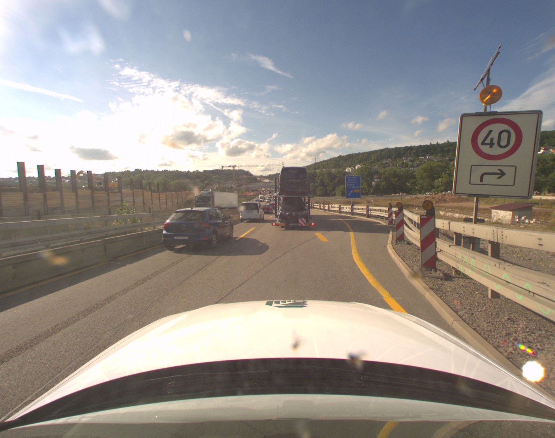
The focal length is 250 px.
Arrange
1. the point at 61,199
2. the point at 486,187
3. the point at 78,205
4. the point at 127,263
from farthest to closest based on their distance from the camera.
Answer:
the point at 78,205, the point at 61,199, the point at 127,263, the point at 486,187

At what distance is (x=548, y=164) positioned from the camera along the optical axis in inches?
172

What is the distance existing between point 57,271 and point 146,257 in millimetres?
2076

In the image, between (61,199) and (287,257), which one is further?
(61,199)

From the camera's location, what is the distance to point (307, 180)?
50.4 ft

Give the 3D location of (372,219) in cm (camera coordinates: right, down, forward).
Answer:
(841, 6, 2236)

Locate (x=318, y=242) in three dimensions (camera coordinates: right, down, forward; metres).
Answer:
(1.58, 0.90, 9.83)

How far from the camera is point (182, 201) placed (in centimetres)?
6324

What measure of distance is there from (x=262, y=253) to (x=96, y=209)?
112 ft

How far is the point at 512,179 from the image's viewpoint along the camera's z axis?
15.4 ft

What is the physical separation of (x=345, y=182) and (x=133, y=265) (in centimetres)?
3000

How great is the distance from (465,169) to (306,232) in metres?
8.98

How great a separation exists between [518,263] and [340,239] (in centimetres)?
564

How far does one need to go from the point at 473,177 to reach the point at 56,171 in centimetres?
3578

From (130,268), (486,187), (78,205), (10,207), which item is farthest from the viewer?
(78,205)

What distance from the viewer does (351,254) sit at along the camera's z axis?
7562 millimetres

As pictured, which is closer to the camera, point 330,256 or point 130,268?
point 130,268

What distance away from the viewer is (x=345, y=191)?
3337 cm

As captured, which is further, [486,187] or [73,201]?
[73,201]

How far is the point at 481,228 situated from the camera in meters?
17.2

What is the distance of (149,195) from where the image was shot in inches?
1853

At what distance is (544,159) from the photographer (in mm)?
4439

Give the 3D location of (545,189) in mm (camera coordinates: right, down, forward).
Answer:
(4818, -533, 4426)
